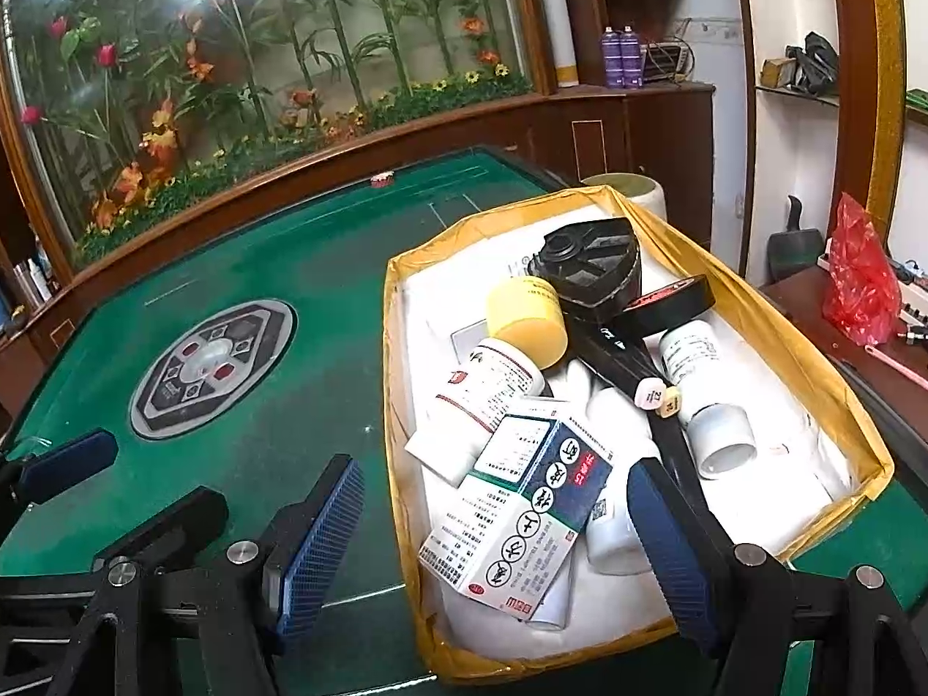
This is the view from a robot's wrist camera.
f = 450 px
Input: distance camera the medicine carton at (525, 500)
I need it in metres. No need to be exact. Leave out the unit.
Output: 0.14
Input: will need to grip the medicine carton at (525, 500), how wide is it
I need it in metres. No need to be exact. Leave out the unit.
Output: 0.05
